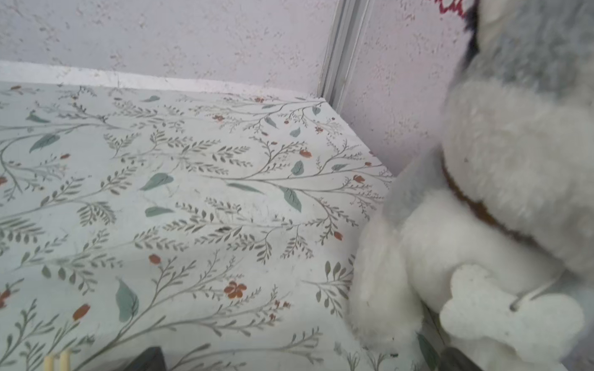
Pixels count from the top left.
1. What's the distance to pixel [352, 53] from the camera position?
48.2 centimeters.
